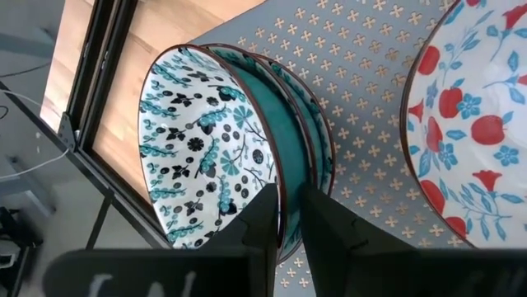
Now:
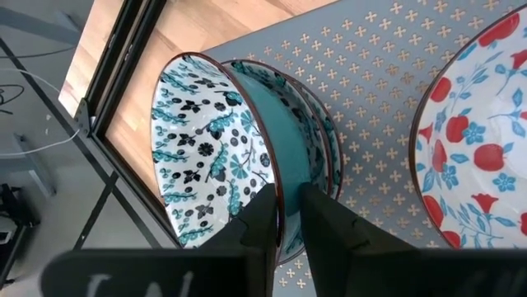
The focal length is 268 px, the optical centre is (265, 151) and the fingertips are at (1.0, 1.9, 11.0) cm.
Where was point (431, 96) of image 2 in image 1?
[419, 69]
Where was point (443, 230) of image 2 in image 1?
[445, 217]
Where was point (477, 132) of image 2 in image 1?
[472, 104]
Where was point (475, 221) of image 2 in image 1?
[479, 201]
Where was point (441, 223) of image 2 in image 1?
[443, 209]
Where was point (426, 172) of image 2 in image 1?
[422, 155]
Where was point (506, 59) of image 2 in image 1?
[498, 19]
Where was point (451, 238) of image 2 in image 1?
[455, 224]
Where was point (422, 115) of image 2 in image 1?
[411, 92]
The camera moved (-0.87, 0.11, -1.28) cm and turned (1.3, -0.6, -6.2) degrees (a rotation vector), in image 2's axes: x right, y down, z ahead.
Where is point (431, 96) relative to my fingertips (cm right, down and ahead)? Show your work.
Match in image 1: (419, 69)
Lens distortion: small
Corrected for the turn = (419, 69) rotated by (-1.3, 0.6, 6.2) degrees = (429, 92)
Parallax in y = 92 - 96 = -4 px, too small to triangulate
Depth by eye ≈ 11.3 cm
Right of the camera = (x - centre x) × depth / focal length = (431 - 265) × 11.3 / 268 = 7.0 cm
Down from the camera = (y - centre y) × depth / focal length = (96 - 151) × 11.3 / 268 = -2.3 cm
Offset = (right, down, depth) - fingertips = (7.0, -2.3, 11.3) - (1.0, 1.9, 11.0) = (6.0, -4.2, 0.3) cm
Would the fingertips close on that exact spot? no
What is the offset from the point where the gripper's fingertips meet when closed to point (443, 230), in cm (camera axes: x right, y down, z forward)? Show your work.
Match in image 1: (445, 217)
Lens distortion: small
Corrected for the turn = (445, 217) rotated by (-1.3, 0.6, 6.2) degrees = (442, 243)
Parallax in y = 243 - 230 = 13 px
Pixels from centre = 243 - 151 = 92 px
Depth = (focal length × move down - pixels from centre × move ahead) / parallax = (268 × 0.11 - 92 × (-1.28)) / 13 = (29.48 - (-117.76)) / 13 = 147.24 / 13 = 11.3 cm
Right of the camera = (x - centre x) × depth / focal length = (443 - 265) × 11.3 / 268 = 7.5 cm
Down from the camera = (y - centre y) × depth / focal length = (230 - 151) × 11.3 / 268 = 3.3 cm
Offset = (right, down, depth) - fingertips = (7.5, 3.3, 11.3) - (1.0, 1.9, 11.0) = (6.5, 1.4, 0.3) cm
Would the fingertips close on that exact spot? no
